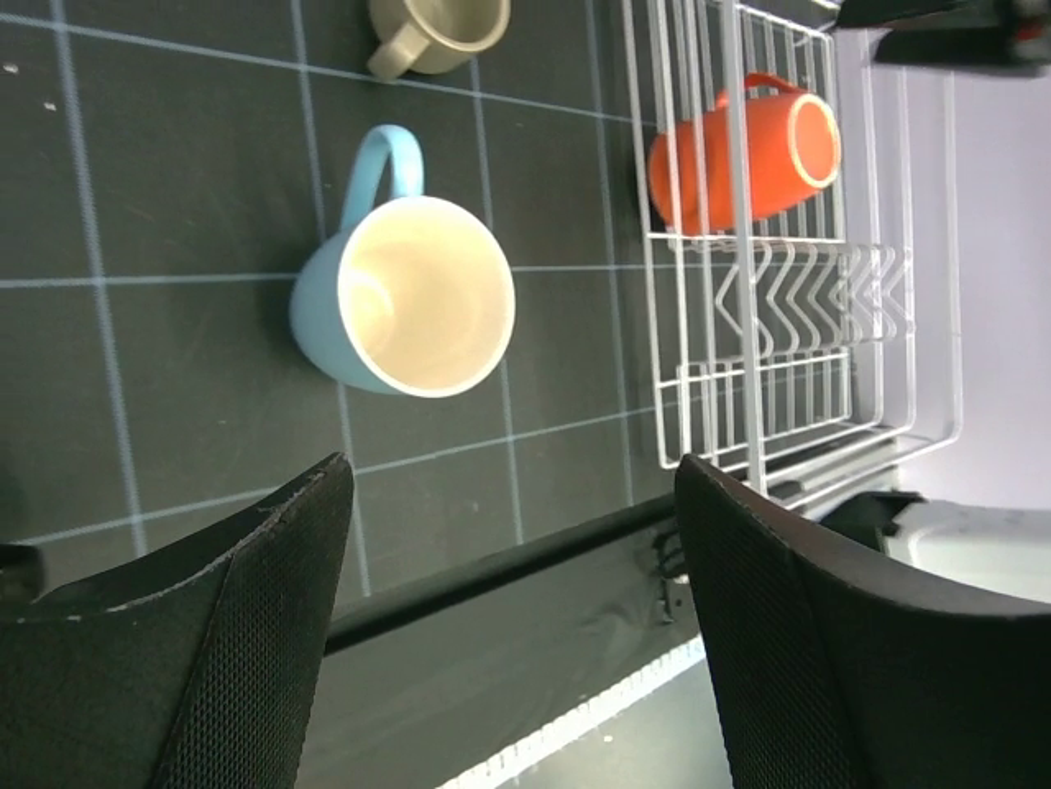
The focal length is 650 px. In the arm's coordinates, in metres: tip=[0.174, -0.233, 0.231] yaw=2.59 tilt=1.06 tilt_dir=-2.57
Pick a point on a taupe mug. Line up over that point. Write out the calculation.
Taupe mug: at (429, 36)
Where the gripper would land: (251, 446)
Gap right in the picture ≈ 0.065 m
Gap up in the picture ≈ 0.203 m
Picture right, in the arm's axes = (cos(yaw), sin(yaw)) = (cos(2.59), sin(2.59)) = (-0.852, 0.524)
Picture up, in the arm's axes = (-sin(yaw), cos(yaw)) = (-0.524, -0.852)
Move = gap right * picture right + gap up * picture up = 0.065 * (-0.852, 0.524) + 0.203 * (-0.524, -0.852) = (-0.162, -0.139) m
Target = tip + move = (0.174, -0.233) + (-0.162, -0.139) = (0.012, -0.372) m
Length of the move = sqrt((-0.162)^2 + (-0.139)^2) = 0.213 m
Lined up already (within 0.02 m)? 0.213 >= 0.02, so no
